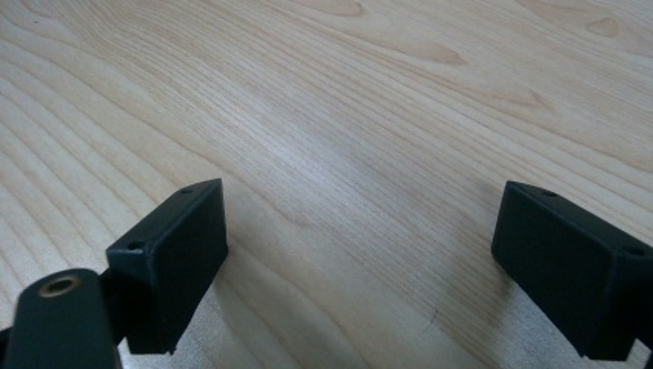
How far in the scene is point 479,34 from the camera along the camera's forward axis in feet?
0.499

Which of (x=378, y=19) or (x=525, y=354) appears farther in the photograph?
(x=378, y=19)

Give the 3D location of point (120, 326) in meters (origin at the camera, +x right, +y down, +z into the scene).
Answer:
(-0.036, 0.025, 0.059)

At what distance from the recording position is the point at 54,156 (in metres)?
0.122

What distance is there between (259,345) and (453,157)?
0.090m

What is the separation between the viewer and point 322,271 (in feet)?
0.337

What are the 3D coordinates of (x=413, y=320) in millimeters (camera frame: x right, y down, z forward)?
(25, 39, 96)

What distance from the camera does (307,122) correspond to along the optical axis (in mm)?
129

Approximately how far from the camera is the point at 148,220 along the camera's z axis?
0.067 m

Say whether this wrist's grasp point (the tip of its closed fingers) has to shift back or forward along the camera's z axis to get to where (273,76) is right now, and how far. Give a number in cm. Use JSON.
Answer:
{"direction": "forward", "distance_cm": 2.8}

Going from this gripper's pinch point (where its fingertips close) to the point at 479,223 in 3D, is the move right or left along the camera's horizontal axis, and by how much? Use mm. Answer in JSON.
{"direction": "right", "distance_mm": 42}

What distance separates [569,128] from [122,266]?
151mm

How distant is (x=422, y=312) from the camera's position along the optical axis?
0.097 metres

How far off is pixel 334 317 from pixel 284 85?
0.092m

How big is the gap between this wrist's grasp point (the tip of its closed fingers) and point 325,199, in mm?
9

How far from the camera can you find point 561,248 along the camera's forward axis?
70 mm

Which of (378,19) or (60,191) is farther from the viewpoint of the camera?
(378,19)

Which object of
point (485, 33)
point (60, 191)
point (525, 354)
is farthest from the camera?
point (485, 33)

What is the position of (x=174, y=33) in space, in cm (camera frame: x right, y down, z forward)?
(-6.9, -6.9, 15.3)

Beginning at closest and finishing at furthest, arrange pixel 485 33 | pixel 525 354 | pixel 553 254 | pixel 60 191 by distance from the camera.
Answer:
pixel 553 254 → pixel 525 354 → pixel 60 191 → pixel 485 33

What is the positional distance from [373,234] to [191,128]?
0.259 ft

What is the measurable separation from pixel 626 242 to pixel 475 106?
0.083m

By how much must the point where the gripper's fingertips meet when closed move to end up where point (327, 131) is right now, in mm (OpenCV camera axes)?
(-8, -26, 15)

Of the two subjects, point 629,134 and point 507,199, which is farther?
point 629,134

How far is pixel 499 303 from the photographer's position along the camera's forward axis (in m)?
0.099

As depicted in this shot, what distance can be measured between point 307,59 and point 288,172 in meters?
0.057

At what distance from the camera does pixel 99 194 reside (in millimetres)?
115
